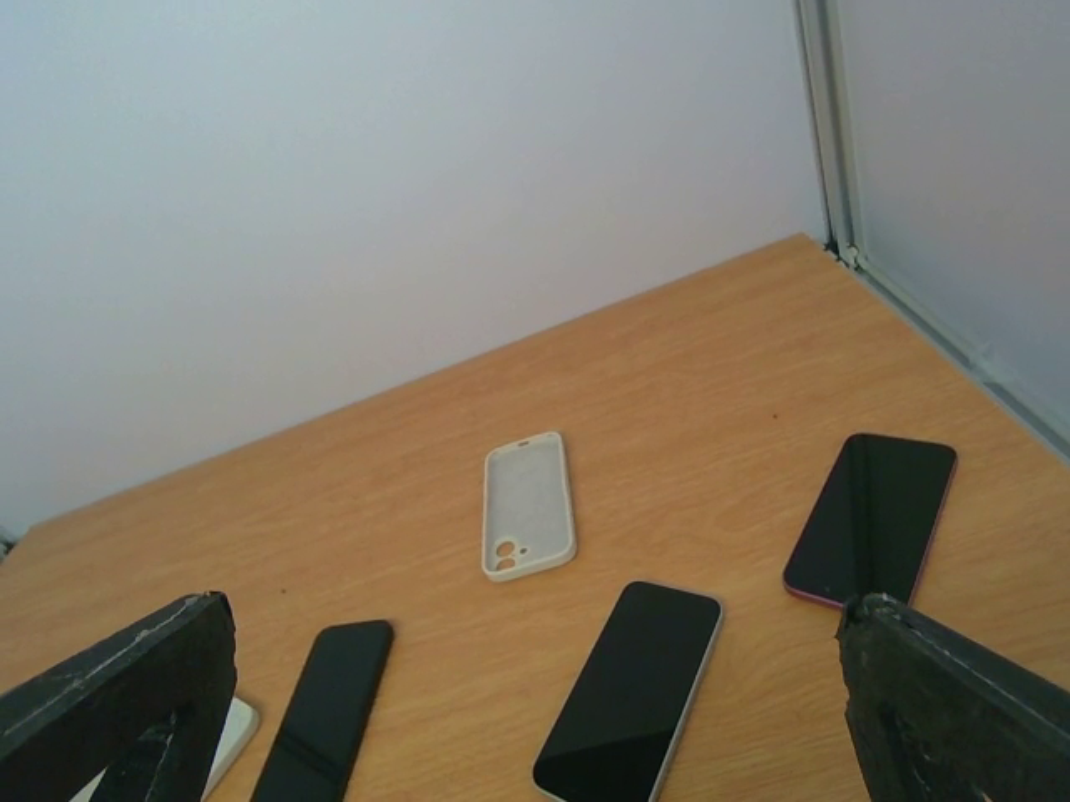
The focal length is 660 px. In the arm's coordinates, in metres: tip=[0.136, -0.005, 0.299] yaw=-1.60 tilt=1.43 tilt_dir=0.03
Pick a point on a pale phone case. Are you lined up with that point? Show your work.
Pale phone case: at (529, 530)
Where the gripper would land if it went straight down: below the image
Gap right in the image ≈ -0.117 m
Gap up in the image ≈ 0.315 m
Image right, in the arm's axes = (cos(yaw), sin(yaw)) = (cos(-1.60), sin(-1.60)) = (-0.029, -1.000)
Image up, in the arm's axes = (-sin(yaw), cos(yaw)) = (1.000, -0.029)
Move = gap right · image right + gap up · image up = -0.117 · (-0.029, -1.000) + 0.315 · (1.000, -0.029) = (0.318, 0.108) m
Target = tip + move = (0.136, -0.005) + (0.318, 0.108) = (0.454, 0.103) m
Distance to move = √(0.318² + 0.108²) = 0.336 m
Lined up (within 0.02 m)? 0.336 ≥ 0.02, so no
